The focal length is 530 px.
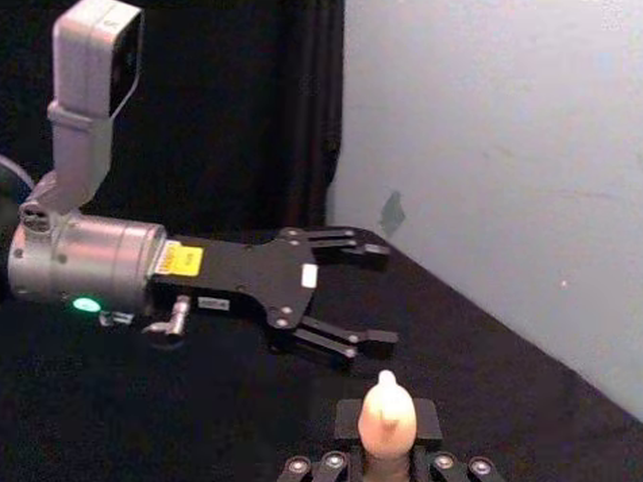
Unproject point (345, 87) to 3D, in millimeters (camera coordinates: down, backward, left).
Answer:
(-264, -914, -41)

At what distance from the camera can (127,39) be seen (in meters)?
0.243

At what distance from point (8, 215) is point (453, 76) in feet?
1.648

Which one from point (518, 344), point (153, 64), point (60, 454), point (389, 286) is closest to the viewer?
point (60, 454)

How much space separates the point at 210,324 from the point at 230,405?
5.29 inches

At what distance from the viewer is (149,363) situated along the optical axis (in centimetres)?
47.3

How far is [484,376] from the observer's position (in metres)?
0.475

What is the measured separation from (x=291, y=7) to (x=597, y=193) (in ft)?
2.125

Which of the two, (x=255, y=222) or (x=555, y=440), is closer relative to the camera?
(x=555, y=440)

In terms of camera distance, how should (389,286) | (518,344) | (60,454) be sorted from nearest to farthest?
(60,454) < (518,344) < (389,286)

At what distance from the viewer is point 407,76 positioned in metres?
0.735

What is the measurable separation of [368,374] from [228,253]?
19.8cm

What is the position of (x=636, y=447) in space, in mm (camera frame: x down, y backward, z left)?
(159, -387, -242)

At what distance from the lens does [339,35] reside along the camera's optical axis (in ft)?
2.955

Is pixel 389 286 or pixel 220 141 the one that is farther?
pixel 220 141

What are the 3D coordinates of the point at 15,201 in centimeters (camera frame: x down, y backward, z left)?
(-2.3, -32.8, 18.1)

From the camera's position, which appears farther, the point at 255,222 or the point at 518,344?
the point at 255,222

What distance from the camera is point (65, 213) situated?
308 mm

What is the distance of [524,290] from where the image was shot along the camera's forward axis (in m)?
0.553

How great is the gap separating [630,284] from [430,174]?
1.041 ft

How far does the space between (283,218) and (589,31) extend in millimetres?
645

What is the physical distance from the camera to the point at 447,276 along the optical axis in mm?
683

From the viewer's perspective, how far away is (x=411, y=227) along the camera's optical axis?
756 mm
